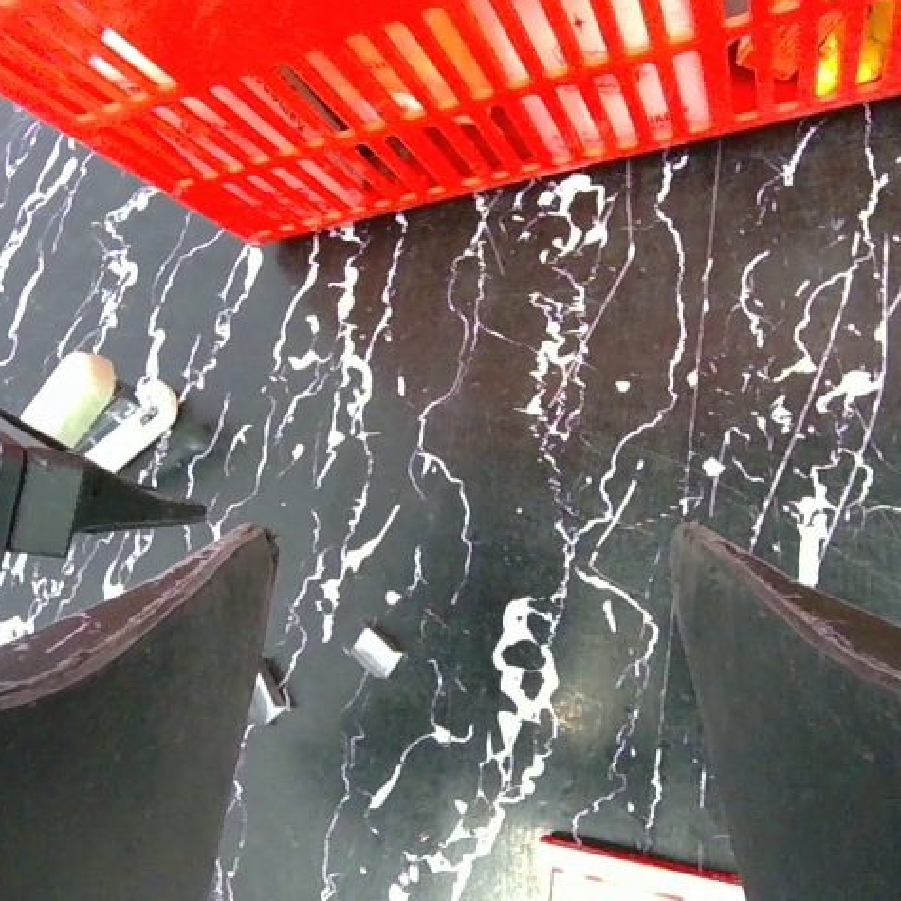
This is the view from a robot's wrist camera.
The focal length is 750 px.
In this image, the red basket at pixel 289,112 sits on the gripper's left.
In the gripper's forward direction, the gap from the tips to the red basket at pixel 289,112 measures 0.216 m.
